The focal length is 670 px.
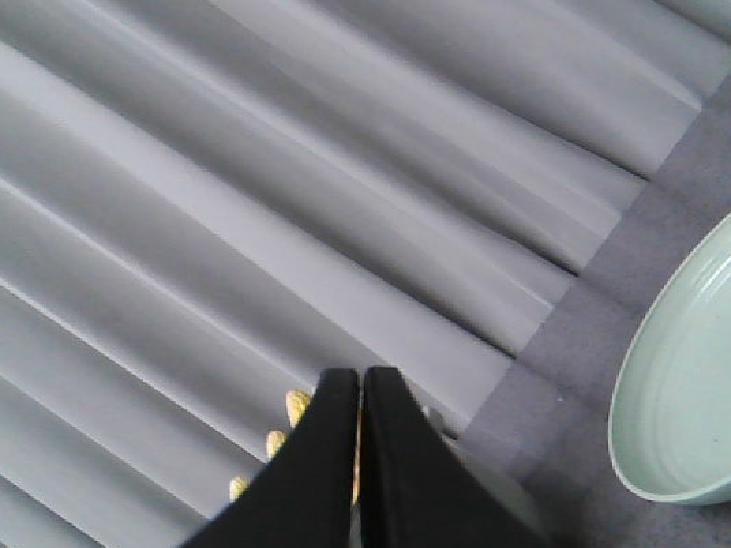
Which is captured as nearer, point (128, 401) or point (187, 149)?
point (187, 149)

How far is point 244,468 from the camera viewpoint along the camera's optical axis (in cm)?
95.6

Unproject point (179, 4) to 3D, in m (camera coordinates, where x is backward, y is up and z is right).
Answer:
(-0.766, 0.306, -0.211)

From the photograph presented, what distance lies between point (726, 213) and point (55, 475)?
0.971m

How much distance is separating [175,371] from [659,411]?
2.251 feet

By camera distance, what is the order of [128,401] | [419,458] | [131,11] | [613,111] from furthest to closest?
1. [128,401]
2. [131,11]
3. [613,111]
4. [419,458]

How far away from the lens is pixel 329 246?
81.9 cm

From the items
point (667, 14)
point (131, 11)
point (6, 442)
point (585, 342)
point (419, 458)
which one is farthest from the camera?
point (6, 442)

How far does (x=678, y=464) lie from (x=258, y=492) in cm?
34.5

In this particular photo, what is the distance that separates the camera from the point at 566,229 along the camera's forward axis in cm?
76.6

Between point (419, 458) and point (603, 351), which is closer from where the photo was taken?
point (419, 458)

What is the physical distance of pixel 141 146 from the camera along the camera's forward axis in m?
0.831

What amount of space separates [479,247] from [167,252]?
391 mm

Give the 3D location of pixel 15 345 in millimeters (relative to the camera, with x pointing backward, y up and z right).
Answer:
(-985, -102, -500)

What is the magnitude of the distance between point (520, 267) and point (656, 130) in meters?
0.205

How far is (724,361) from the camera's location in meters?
0.380

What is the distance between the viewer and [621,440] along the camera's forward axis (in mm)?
409

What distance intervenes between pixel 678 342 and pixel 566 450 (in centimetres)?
15.1

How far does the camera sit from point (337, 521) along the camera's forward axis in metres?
0.073

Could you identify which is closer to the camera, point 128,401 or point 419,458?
point 419,458

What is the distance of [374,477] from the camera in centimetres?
9.3

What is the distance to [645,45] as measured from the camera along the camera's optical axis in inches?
27.31

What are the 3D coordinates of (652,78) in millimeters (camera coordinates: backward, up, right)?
(-705, 203, 297)
